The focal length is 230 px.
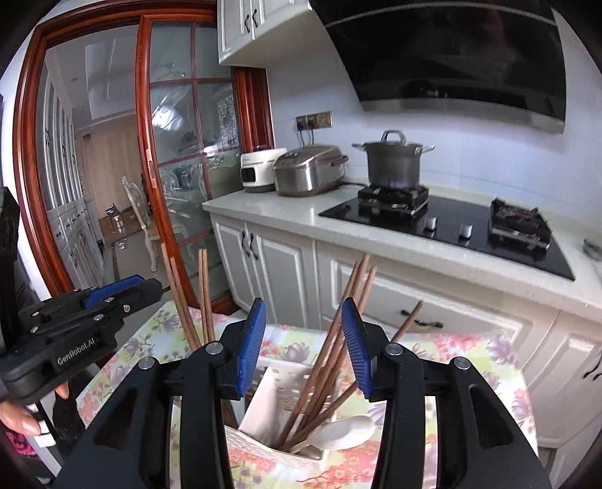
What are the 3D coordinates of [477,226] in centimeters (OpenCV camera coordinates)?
(51.7, -6.5, 54.3)

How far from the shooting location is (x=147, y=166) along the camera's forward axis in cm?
99.1

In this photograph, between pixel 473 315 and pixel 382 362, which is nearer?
pixel 382 362

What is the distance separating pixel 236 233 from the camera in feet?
3.568

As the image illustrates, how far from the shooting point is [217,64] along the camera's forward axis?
1.100m

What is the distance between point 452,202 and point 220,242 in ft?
3.821

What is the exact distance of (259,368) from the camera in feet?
0.699

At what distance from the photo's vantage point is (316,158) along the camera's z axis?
3.041 feet

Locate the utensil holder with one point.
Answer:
[278, 448]

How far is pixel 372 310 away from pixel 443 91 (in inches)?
32.90

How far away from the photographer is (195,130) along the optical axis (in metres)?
1.178

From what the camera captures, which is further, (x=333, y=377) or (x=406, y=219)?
(x=406, y=219)

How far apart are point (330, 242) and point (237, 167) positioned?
1.111m

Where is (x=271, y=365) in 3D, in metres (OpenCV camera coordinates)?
(-0.031, 0.114, 0.207)

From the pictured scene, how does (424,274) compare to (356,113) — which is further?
(356,113)

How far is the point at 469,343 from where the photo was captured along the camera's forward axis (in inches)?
12.78

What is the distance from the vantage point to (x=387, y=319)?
2.105 ft

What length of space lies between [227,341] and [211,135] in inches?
59.43
